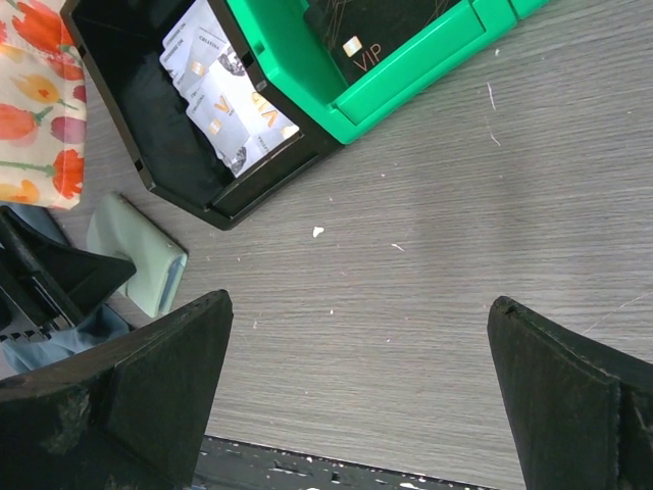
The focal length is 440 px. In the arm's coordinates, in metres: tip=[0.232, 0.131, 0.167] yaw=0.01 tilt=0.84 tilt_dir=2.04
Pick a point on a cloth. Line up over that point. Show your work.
Cloth: at (12, 89)
Going straight down, the gripper lands at: (466, 246)
Gap right in the picture ≈ -0.270 m
Gap up in the picture ≈ 0.102 m
Picture right, in the arm's axes = (cos(yaw), sin(yaw)) = (cos(0.01), sin(0.01)) = (1.000, 0.010)
Picture up, in the arm's axes = (-sin(yaw), cos(yaw)) = (-0.010, 1.000)
Move = gap right · picture right + gap up · picture up = -0.270 · (1.000, 0.010) + 0.102 · (-0.010, 1.000) = (-0.271, 0.099) m
New position = tip + move = (0.232, 0.131) + (-0.271, 0.099) = (-0.039, 0.230) m
Length of the move = √((-0.271)² + 0.099²) = 0.289 m
Lined up before moving (within 0.02 m)? 0.289 ≥ 0.02, so no
